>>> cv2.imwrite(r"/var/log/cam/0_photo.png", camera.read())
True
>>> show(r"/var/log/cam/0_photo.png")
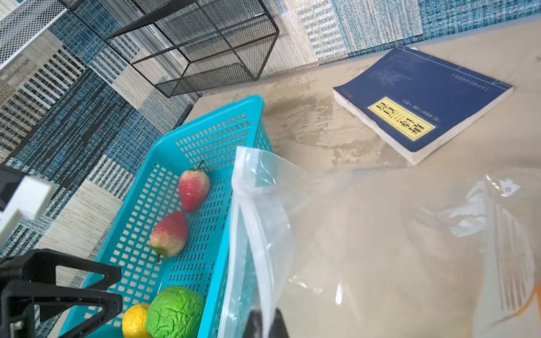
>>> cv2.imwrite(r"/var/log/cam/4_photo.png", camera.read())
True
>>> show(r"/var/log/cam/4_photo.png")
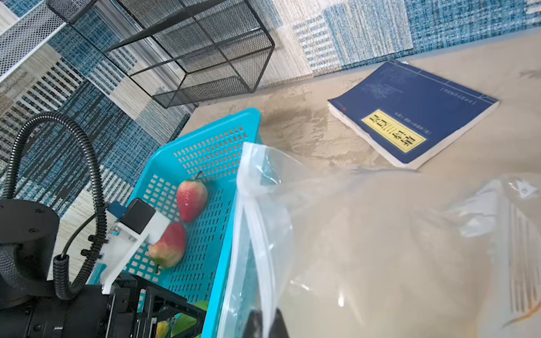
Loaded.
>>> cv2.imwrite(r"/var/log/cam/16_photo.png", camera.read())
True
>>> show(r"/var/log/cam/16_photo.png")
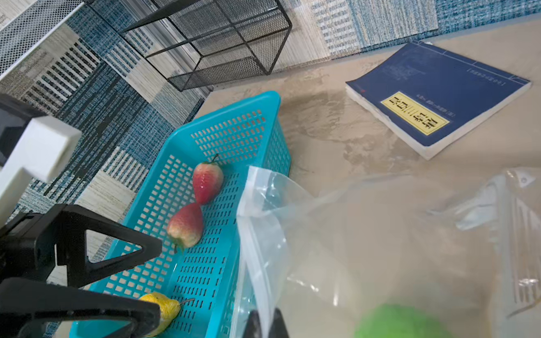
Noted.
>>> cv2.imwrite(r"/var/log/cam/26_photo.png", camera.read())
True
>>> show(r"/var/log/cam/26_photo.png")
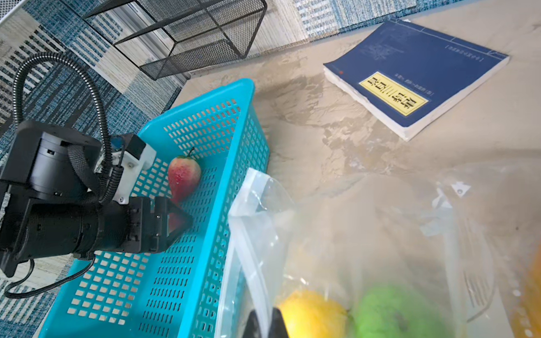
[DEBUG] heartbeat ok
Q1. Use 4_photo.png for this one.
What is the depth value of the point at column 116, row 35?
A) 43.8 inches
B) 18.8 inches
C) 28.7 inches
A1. C

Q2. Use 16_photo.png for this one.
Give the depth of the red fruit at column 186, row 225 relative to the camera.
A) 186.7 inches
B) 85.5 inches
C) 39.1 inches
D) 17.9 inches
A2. D

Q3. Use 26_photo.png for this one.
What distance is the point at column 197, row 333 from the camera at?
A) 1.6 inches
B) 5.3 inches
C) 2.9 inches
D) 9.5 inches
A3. D

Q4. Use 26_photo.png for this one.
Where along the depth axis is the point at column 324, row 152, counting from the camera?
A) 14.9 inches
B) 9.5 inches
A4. A

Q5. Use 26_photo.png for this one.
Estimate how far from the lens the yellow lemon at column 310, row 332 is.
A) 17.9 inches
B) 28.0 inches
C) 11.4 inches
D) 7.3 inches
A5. D

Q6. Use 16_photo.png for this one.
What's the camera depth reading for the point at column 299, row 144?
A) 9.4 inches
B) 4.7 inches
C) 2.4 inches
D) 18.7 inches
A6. D

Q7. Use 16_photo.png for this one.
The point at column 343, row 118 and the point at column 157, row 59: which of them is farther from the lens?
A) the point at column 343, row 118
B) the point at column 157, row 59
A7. B

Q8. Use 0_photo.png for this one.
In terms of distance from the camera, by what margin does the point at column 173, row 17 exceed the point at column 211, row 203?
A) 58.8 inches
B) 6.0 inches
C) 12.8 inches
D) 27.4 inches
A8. B

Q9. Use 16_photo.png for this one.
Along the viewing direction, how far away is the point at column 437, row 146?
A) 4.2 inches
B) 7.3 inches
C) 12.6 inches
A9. C

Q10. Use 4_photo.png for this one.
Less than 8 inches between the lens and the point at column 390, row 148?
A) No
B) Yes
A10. A

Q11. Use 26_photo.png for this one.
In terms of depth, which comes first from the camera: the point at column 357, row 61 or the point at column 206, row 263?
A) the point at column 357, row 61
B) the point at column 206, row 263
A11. B

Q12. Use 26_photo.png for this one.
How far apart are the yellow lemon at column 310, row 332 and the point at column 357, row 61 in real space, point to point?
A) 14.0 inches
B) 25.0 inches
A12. A

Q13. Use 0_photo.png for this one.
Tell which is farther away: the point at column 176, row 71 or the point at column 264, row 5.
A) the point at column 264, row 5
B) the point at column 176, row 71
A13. B

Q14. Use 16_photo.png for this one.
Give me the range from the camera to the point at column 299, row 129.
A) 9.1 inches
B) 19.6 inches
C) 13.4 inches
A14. B

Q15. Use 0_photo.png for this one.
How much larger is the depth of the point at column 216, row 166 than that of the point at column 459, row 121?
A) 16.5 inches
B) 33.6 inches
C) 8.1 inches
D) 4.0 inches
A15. C

